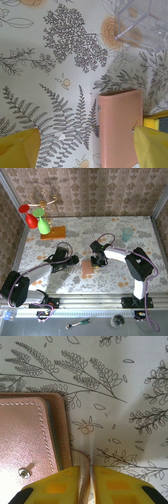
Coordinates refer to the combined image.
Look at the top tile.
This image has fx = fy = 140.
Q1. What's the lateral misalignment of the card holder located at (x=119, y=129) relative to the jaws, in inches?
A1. Right 1.7 in

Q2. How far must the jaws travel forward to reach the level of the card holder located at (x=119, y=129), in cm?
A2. Approximately 5.8 cm

